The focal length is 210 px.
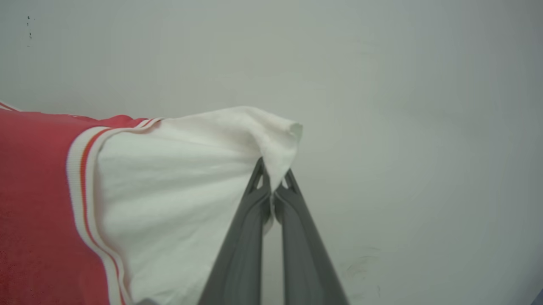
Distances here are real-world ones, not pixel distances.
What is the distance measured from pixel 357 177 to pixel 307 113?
16.6cm

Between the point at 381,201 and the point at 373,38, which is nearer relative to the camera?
the point at 373,38

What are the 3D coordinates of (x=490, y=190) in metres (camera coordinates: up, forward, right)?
(-0.090, 0.437, 0.493)

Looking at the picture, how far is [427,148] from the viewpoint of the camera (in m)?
0.406

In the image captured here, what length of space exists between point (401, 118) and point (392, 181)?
0.128 m

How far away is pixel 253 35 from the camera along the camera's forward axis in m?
0.332

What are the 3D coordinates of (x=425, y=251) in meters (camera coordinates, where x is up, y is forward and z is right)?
(-0.233, 0.461, 0.356)

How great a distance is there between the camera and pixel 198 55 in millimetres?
334

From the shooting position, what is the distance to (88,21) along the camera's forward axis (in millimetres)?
306

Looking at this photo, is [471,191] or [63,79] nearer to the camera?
[63,79]

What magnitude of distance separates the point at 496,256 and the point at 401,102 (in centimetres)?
48.8

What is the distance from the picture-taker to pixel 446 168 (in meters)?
0.420

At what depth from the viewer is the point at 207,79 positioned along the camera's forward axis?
0.346 meters

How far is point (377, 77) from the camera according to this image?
0.366 meters

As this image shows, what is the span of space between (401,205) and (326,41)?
1.205ft

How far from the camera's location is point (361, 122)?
38.3 cm

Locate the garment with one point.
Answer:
(178,181)
